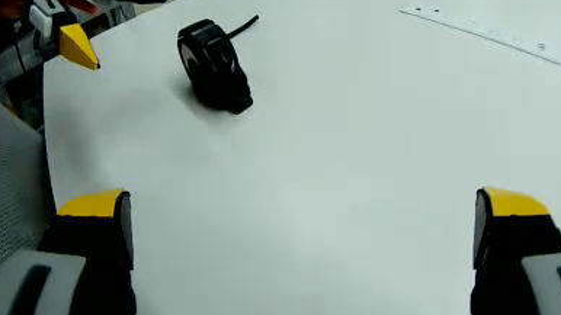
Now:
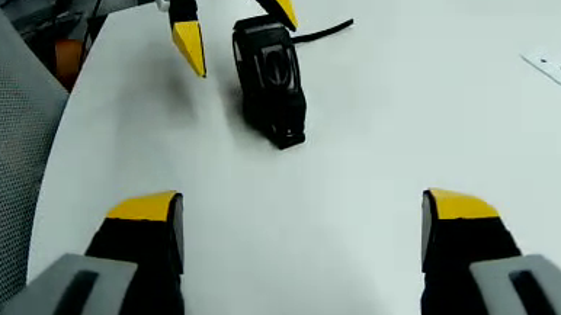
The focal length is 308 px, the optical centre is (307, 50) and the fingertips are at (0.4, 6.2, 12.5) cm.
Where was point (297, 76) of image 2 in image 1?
[235, 58]
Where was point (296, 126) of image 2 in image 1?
[245, 93]
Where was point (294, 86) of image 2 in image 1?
[235, 66]
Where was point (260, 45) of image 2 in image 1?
[206, 40]
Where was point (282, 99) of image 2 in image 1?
[229, 77]
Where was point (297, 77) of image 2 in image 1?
[236, 59]
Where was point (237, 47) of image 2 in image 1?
[186, 48]
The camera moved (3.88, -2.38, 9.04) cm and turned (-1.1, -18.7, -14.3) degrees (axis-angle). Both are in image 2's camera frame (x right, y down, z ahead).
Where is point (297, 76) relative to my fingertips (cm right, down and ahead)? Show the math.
Match in image 1: (235, 58)
Lens distortion: small
Without the rotation = (235, 58) rotated by (1.1, 18.7, 14.3) degrees = (337, 47)
Disparity in x = 337 - 297 = 40 px
Pixels from centre = 337 - 307 = 30 px
Depth = (focal length * move right - pixels from centre * move ahead) / disparity = (308 * 3.88 - 30 * 9.04) / 40 = (1195.04 - 271.2) / 40 = 923.84 / 40 = 23.1 cm
Right of the camera = (x - centre x) * depth / focal length = (297 - 307) * 23.1 / 308 = -0.8 cm
Down from the camera = (y - centre y) * depth / focal length = (76 - 50) * 23.1 / 308 = 2.0 cm
From the fingertips = (right, down, depth) - fingertips = (-0.8, 2.0, 23.1) - (0.4, 6.2, 12.5) = (-1.2, -4.2, 10.6) cm
Between the fingers? no
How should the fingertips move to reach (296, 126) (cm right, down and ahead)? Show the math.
Match in image 1: (245, 93)
Lens distortion: small
Without the rotation = (245, 93) rotated by (1.1, 18.7, 14.3) degrees = (338, 82)
Disparity in y = 82 - 126 = -44 px
Pixels from centre = 82 - 50 = 32 px
Depth = (focal length * move down - pixels from centre * move ahead) / disparity = (308 * (-2.38) - 32 * 9.04) / (-44) = (-733.04 - 289.28) / (-44) = -1022.32 / (-44) = 23.2 cm
Right of the camera: about -0.8 cm
Down from the camera: about 5.9 cm
From the fingertips = (right, down, depth) - fingertips = (-0.8, 5.9, 23.2) - (0.4, 6.2, 12.5) = (-1.2, -0.3, 10.7) cm
Between the fingers? no
